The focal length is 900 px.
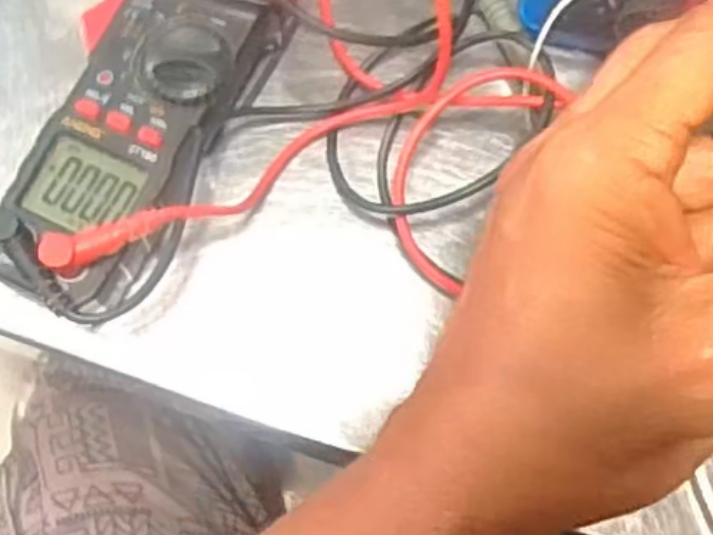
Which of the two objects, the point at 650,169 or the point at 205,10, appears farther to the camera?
the point at 205,10

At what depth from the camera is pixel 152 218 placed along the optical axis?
0.271 m

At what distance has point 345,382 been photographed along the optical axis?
0.329 meters

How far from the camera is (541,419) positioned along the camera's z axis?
19.7cm

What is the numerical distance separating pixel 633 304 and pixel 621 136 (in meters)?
0.037

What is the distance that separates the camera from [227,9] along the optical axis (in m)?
0.301

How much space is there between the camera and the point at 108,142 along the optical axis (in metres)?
0.284

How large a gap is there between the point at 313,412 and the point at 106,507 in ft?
0.763

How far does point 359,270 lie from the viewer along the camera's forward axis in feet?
1.142

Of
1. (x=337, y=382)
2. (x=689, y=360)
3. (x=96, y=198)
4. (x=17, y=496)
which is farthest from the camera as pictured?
(x=17, y=496)

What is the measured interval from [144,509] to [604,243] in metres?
0.372

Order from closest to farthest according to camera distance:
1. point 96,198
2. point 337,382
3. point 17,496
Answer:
point 96,198, point 337,382, point 17,496

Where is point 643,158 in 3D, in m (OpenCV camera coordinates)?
(0.062, -0.024, 0.201)

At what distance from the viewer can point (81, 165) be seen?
0.934 feet

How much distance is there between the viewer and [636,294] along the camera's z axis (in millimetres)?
198

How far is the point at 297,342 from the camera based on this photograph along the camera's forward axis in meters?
0.334

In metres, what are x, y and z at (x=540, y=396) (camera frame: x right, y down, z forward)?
(0.039, 0.027, 0.197)

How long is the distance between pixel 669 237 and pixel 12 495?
424 millimetres

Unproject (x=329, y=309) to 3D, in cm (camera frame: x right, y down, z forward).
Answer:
(-1.1, 1.6, 34.2)

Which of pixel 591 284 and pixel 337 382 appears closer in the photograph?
pixel 591 284

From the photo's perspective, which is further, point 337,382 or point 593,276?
point 337,382

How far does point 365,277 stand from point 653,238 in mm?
158

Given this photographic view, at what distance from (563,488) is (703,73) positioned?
0.319 ft
